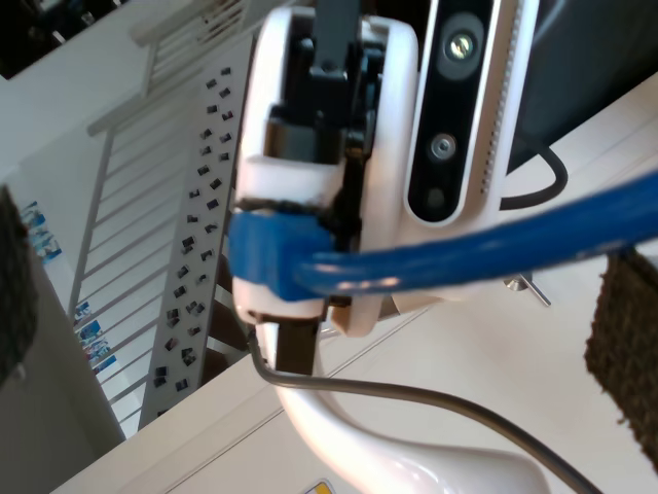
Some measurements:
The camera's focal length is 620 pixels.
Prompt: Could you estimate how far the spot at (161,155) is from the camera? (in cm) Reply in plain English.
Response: The distance between the lens and the spot at (161,155) is 420 centimeters.

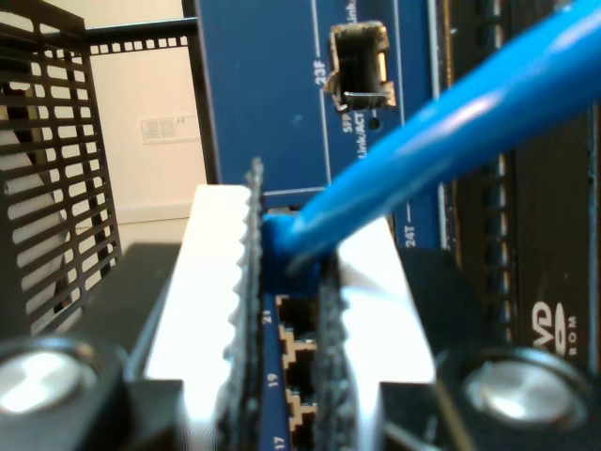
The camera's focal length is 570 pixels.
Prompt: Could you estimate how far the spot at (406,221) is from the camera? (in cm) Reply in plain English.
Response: The distance between the lens and the spot at (406,221) is 12 centimeters.

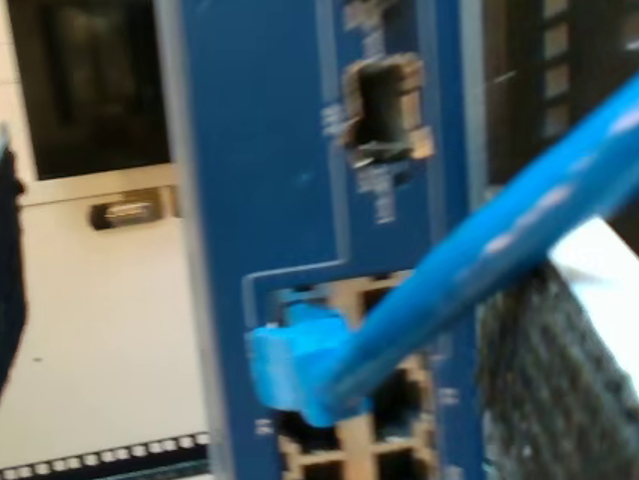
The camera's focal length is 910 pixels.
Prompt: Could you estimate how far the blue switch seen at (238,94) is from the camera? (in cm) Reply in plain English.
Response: The distance between the lens and the blue switch seen at (238,94) is 14 centimeters.

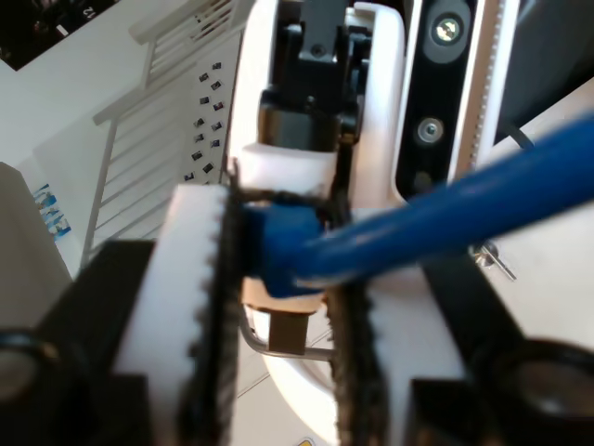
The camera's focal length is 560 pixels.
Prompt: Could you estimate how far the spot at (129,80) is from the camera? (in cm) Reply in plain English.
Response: The distance between the lens and the spot at (129,80) is 397 centimeters.

